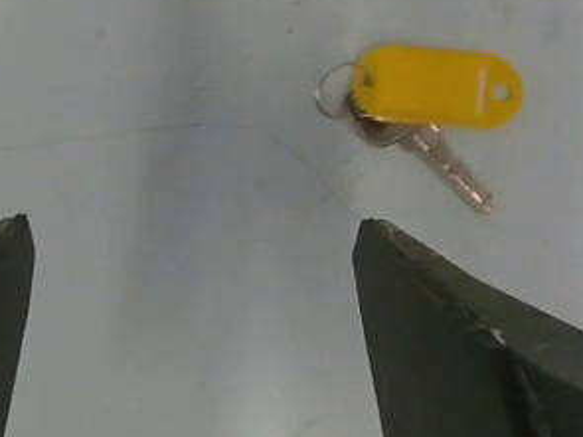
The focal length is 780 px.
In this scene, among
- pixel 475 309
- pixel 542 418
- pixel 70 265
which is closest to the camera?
pixel 542 418

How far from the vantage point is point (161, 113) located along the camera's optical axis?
0.233 metres

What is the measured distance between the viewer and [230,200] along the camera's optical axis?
0.234 meters

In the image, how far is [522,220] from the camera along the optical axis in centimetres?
23.6

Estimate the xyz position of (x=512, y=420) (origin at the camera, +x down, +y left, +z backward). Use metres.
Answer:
(0.020, -0.021, -0.081)

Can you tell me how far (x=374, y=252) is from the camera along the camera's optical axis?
14.0 centimetres

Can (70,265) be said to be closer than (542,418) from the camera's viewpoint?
No

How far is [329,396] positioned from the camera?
0.775 feet

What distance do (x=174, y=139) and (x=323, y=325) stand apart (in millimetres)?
71

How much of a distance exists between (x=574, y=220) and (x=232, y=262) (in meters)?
0.101

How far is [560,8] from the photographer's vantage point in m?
0.235

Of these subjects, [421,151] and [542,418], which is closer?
[542,418]

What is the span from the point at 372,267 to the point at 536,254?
0.112 m

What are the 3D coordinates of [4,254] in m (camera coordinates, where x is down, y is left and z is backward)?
(0.006, 0.048, -0.125)

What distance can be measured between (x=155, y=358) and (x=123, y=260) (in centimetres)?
3.1

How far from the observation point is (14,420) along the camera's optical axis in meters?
0.234

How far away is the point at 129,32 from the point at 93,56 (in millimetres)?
13

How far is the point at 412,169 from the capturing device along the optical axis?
235 mm

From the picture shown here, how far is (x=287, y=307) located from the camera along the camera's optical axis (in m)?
0.235

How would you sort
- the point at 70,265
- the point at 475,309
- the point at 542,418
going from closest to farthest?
1. the point at 542,418
2. the point at 475,309
3. the point at 70,265

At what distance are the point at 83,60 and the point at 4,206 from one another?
5.2 centimetres

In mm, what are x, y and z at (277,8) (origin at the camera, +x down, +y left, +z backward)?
(-64, 4, -233)
